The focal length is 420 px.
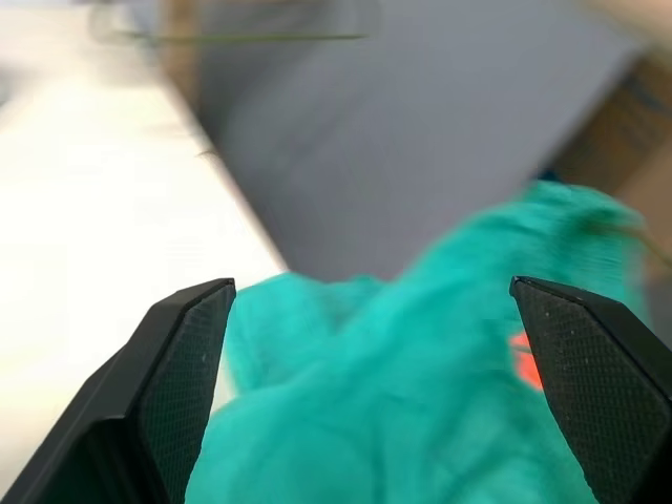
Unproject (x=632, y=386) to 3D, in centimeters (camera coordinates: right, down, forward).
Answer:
(4.8, 2.1, 6.5)

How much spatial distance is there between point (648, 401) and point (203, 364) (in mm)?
77

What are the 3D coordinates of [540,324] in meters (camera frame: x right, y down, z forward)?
(0.048, 0.017, 0.094)

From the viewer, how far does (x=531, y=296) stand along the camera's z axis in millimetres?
98

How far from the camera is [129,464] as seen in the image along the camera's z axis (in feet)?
0.201

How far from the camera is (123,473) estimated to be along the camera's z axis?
0.061 metres

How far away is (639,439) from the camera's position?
0.064 m

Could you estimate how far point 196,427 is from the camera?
7.9cm

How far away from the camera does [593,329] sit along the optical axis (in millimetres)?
75

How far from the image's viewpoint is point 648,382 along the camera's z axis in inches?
2.47

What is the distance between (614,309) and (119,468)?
3.50 inches

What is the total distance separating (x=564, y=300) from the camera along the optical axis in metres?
0.085

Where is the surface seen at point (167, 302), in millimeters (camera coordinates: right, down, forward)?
(-33, 10, 85)

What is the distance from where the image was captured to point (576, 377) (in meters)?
0.080

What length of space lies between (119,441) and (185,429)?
0.015 metres
